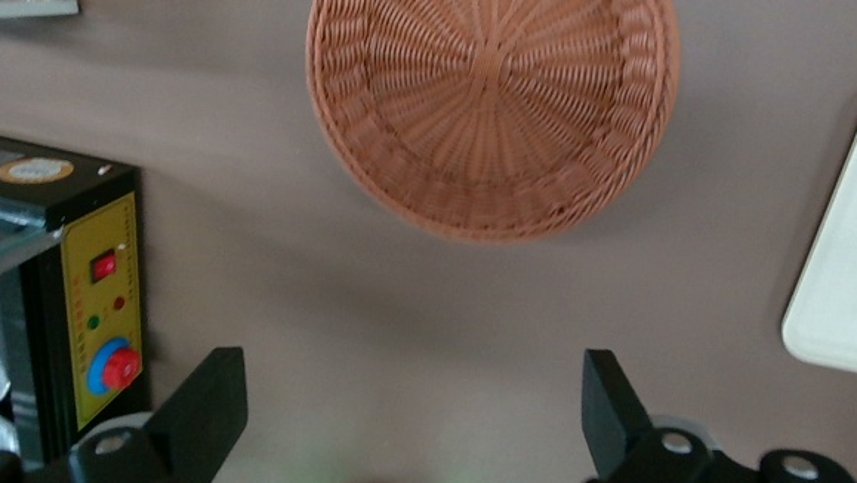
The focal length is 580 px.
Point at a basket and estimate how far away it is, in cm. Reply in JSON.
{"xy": [495, 58], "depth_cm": 49.1}
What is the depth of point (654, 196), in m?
0.513
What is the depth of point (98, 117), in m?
0.577
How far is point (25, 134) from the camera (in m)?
0.595
